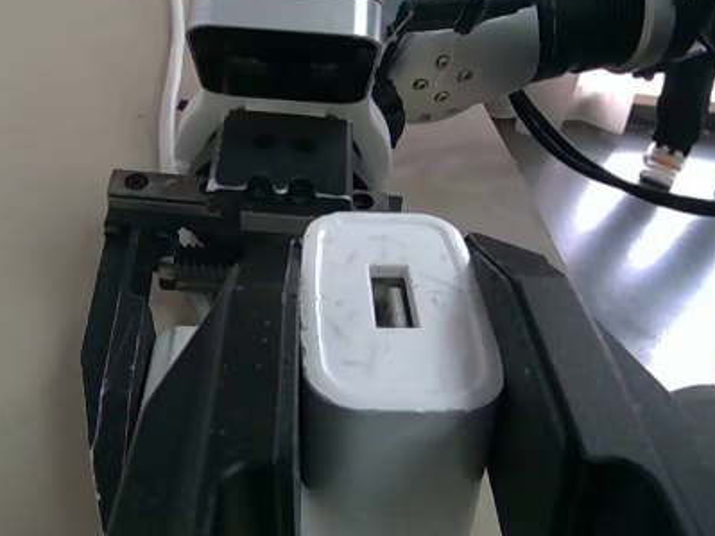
**So which is further, the spot at pixel (x=138, y=285) or the spot at pixel (x=558, y=427)?**
The spot at pixel (x=138, y=285).

